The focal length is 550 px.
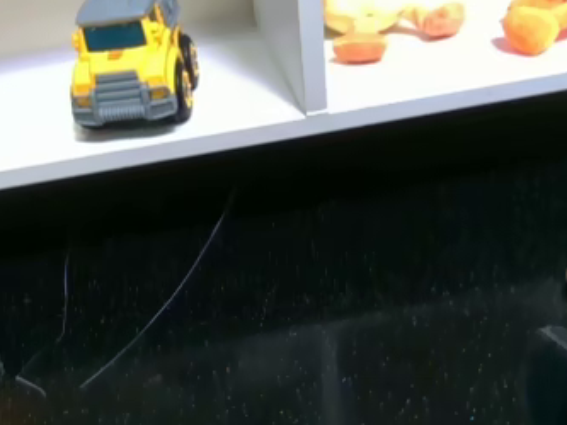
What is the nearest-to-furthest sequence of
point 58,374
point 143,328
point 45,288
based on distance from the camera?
point 58,374 → point 143,328 → point 45,288

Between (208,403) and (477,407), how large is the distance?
0.405ft

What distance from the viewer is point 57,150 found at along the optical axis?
296 mm

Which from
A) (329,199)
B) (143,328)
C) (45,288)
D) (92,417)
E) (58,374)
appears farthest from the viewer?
(329,199)

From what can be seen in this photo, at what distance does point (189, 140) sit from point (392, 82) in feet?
0.392

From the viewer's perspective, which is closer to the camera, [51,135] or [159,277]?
[51,135]

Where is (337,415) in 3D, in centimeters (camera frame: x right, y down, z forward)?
(2.4, 9.3, 26.0)

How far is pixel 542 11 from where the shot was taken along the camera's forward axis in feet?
1.045

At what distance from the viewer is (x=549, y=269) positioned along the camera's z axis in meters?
0.330

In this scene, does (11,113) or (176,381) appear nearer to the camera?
(176,381)

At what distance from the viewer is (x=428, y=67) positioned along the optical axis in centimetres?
32.9

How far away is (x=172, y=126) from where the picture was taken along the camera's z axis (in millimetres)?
307

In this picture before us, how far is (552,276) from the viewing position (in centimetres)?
32.6

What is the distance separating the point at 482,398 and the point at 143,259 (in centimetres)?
21.3

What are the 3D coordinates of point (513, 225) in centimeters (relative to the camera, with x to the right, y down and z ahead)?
(14.4, 0.8, 36.5)

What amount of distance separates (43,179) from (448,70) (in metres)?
0.237

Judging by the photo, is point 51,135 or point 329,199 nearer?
point 51,135

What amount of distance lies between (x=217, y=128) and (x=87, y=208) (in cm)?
16.3

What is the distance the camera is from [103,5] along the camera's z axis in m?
0.284

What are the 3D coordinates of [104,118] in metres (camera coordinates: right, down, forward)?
(-0.095, -0.050, 0.284)

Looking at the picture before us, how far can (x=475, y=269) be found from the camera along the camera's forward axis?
33.4 cm

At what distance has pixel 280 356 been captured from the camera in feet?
0.950

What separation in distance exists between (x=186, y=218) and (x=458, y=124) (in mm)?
245
